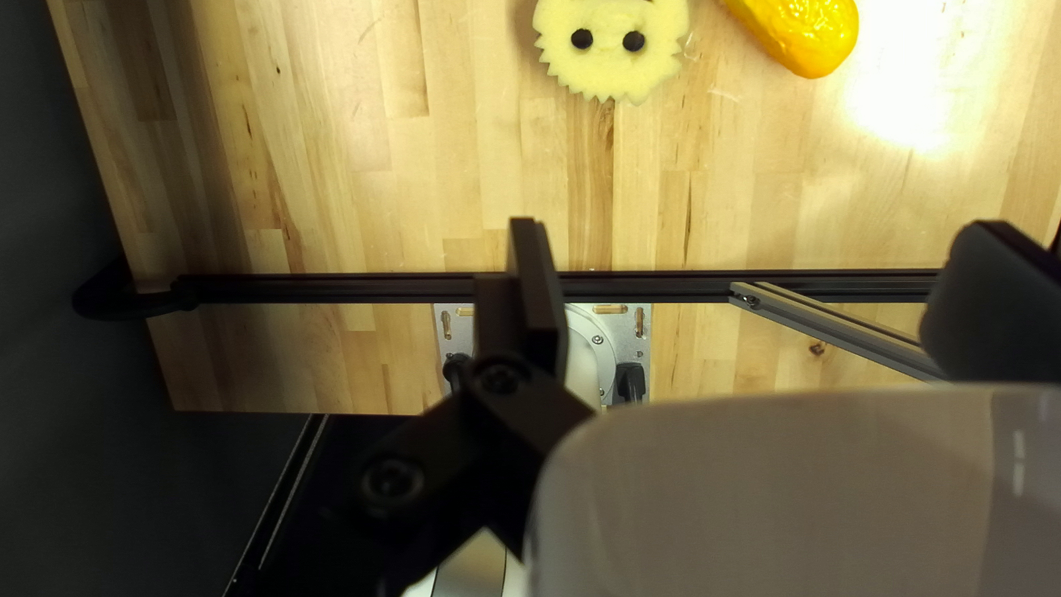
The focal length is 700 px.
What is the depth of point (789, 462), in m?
0.071
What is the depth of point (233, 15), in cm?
53.8
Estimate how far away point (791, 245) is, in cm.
55.6
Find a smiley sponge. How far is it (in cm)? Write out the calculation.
Location: (611, 10)
Edges: (535, 8), (678, 37)
Span in pixels = sqrt((678 - 535)**2 + (37 - 8)**2) = 146 px
Physical span ~ 9.6 cm
Depth = focal length * physical span / span in pixels = 700 * 9.6 / 146 = 46.0 cm
